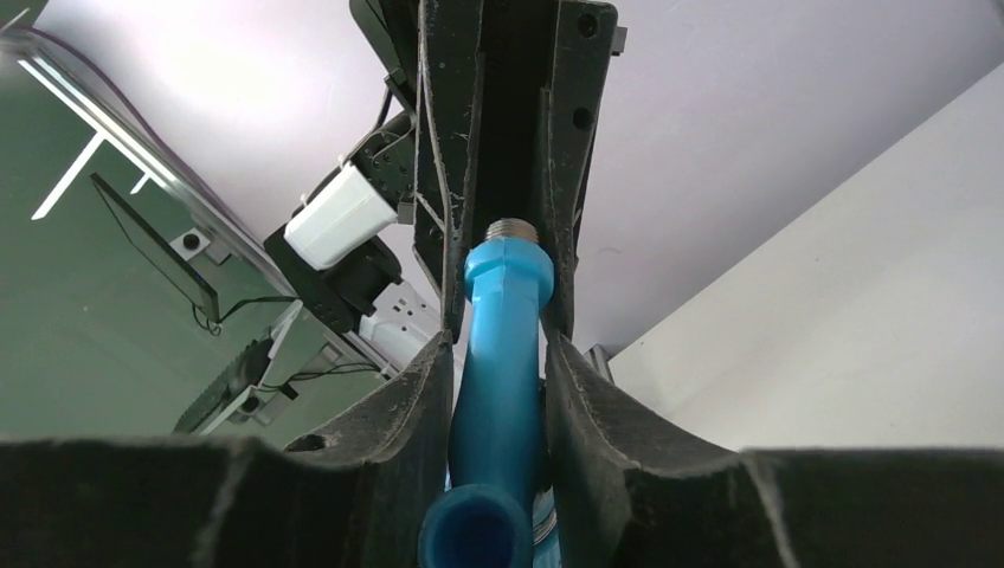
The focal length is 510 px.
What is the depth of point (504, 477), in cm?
10.3
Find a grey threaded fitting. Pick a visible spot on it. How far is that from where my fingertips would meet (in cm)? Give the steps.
Where the fingertips would meet: at (500, 342), depth ≈ 14.9 cm
Grey threaded fitting: at (507, 227), depth ≈ 15.7 cm
Ahead = object depth - fingertip depth = 15.7 - 14.9 = 0.8 cm
Right of the fingertips ≈ 0.2 cm
Down from the fingertips ≈ -3.4 cm
Total distance = √(ahead² + right² + down²) = √(0.8² + 0.2² + (-3.4)²) = 3.5 cm
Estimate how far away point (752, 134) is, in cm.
73.9
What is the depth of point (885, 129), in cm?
72.6
